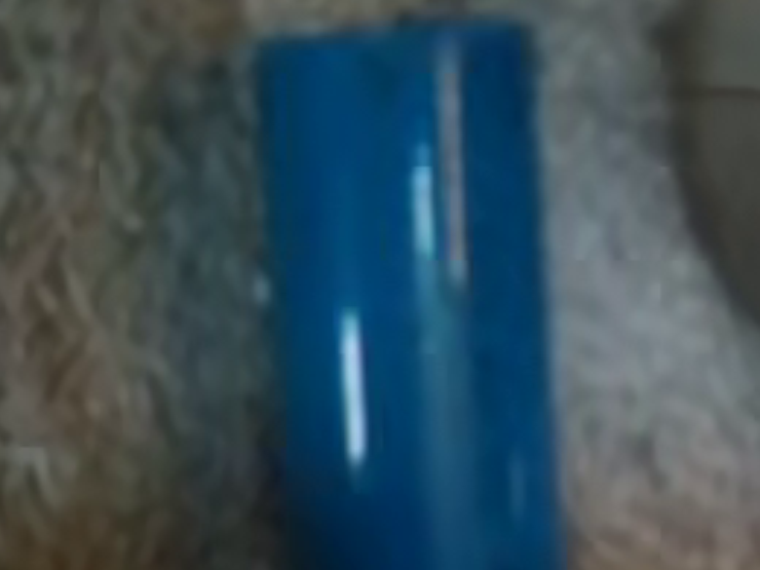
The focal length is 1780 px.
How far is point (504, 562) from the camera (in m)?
0.107
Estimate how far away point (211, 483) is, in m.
0.121
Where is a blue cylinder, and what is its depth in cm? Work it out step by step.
Pixel: (401, 153)
Edge pixels: (282, 481), (553, 464)
Size in pixels = √((553 − 282)² + (481 − 464)²) = 272 px
Real size ≈ 1.7 cm
Depth = focal length × real size ÷ size in pixels = 1780 × 1.7 ÷ 272 = 11.1 cm
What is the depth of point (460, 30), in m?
0.104
